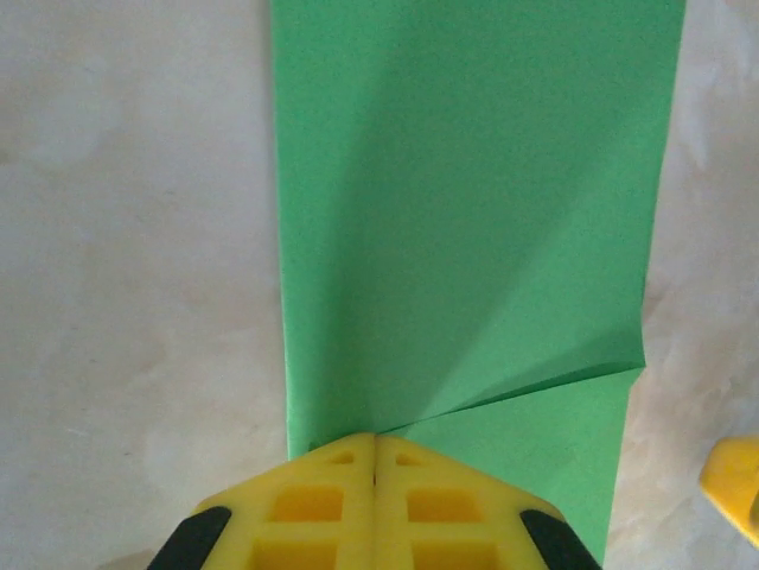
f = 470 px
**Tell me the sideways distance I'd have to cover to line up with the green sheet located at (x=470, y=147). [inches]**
right 0.7in

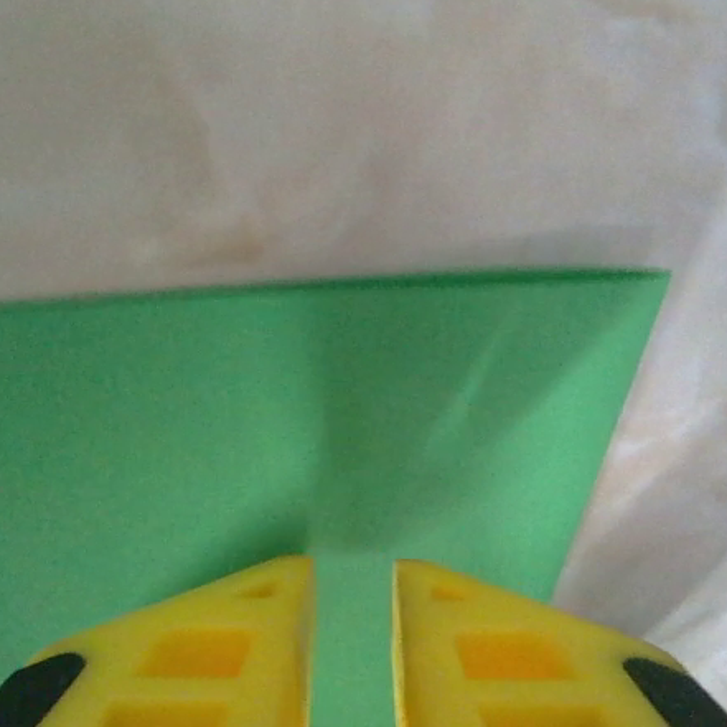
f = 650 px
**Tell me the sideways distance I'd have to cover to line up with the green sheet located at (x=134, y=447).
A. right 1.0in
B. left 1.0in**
B.

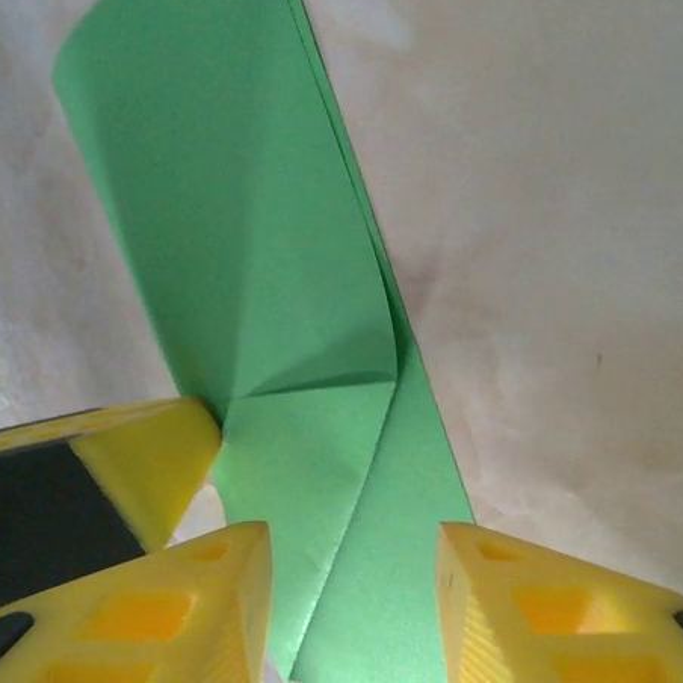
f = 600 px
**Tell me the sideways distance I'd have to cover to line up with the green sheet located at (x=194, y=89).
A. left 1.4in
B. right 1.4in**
A.

